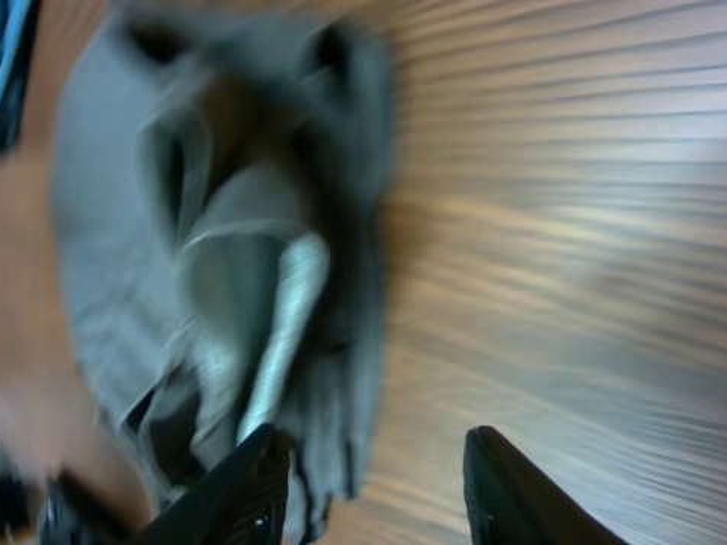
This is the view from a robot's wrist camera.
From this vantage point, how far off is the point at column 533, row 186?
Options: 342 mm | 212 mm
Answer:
212 mm
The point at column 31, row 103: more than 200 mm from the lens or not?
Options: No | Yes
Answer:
Yes
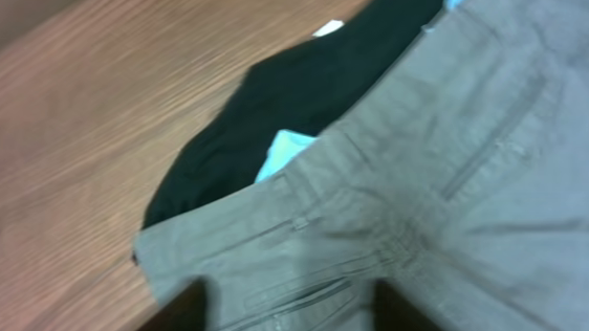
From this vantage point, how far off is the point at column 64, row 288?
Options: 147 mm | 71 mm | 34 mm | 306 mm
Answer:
306 mm
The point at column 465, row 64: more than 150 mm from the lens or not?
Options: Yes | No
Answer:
Yes
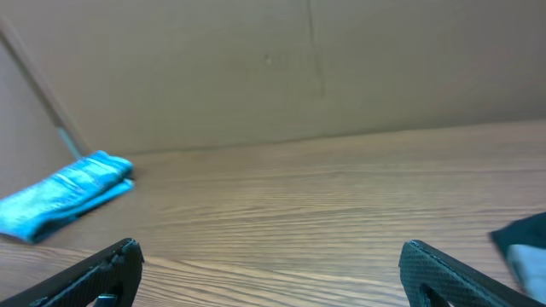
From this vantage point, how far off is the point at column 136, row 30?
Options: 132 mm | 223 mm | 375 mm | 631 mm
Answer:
631 mm
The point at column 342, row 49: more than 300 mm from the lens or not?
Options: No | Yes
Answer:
Yes
